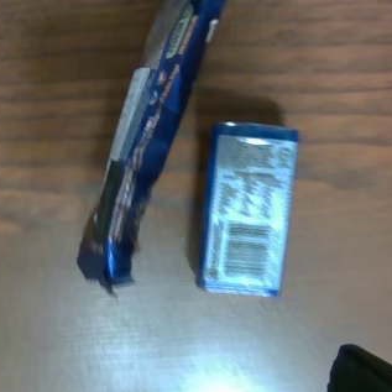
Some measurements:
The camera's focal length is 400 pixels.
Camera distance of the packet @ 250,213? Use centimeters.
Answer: 18.1 centimeters, roughly.
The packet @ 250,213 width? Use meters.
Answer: Something like 0.038 meters.
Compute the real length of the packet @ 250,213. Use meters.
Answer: 0.077 meters, roughly.
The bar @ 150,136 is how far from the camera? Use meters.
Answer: 0.175 meters from the camera.
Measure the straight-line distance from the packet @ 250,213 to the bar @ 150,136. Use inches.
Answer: 2.2 inches or so.
